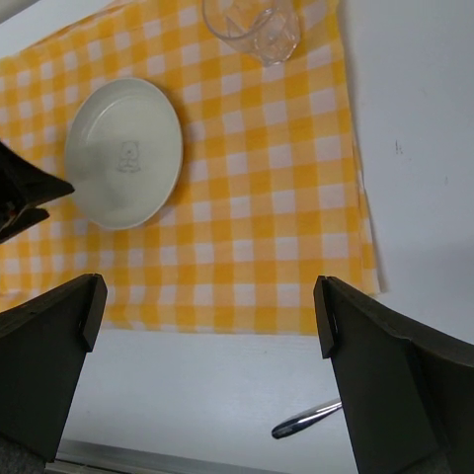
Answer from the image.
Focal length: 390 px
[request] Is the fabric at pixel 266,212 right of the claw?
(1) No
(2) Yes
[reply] 2
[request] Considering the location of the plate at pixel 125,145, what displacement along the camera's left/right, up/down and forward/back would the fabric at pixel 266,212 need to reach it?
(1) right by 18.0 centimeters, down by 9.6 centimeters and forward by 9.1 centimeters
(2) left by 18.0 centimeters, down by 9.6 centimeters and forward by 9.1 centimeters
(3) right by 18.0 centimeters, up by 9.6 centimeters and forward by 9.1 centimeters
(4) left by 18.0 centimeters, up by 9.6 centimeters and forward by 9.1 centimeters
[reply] 4
